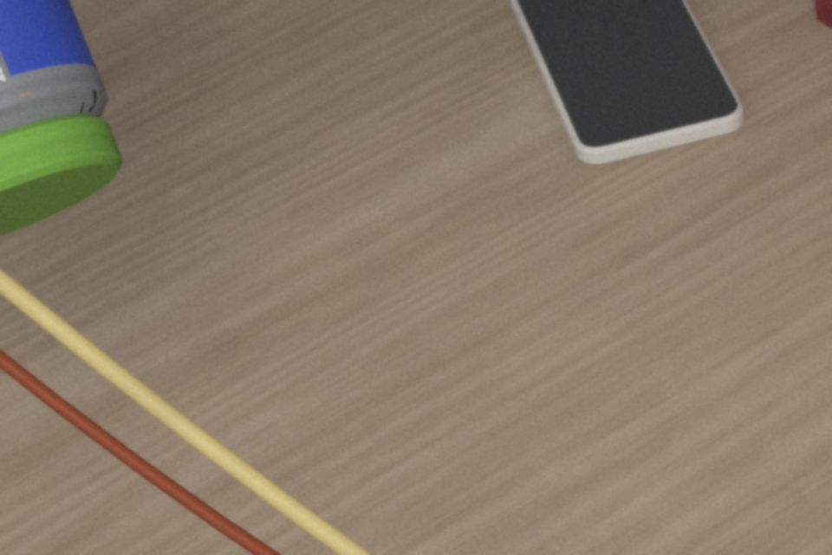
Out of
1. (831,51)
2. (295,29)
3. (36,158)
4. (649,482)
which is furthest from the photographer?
(295,29)

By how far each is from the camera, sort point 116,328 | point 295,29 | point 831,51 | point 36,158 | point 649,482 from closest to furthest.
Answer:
point 36,158, point 649,482, point 116,328, point 831,51, point 295,29

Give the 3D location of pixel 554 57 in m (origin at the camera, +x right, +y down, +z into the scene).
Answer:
(0.057, -0.090, 1.197)

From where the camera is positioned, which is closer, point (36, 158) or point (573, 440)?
point (36, 158)

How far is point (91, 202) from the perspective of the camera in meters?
1.18

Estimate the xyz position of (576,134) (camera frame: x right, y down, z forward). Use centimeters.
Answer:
(6.4, -5.6, 114.9)

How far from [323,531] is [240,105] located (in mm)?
605

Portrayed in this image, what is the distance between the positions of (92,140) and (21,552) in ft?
0.85

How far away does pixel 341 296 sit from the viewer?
3.614 ft

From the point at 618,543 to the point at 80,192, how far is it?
0.801 feet

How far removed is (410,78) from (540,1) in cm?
6.7

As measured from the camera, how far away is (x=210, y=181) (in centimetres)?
117.9

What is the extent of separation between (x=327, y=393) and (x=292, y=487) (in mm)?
52

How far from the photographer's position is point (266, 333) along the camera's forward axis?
3.577 ft

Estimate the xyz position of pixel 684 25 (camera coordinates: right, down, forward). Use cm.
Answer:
(11.1, -10.4, 120.0)

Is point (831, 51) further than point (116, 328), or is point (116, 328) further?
point (831, 51)

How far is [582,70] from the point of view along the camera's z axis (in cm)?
118.5

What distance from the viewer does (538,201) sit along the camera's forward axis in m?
1.13

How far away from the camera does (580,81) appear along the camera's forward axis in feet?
3.87

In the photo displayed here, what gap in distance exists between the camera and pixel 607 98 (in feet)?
3.83

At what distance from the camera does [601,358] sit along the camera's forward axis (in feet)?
3.43

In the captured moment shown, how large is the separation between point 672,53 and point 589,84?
3.8 cm

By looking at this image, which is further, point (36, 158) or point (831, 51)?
point (831, 51)
